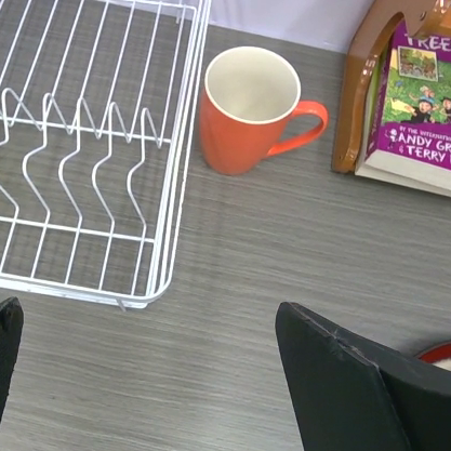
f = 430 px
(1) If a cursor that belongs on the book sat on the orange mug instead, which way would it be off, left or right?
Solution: left
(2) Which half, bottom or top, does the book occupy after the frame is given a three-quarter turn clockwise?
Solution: top
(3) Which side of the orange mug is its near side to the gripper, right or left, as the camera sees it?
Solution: left
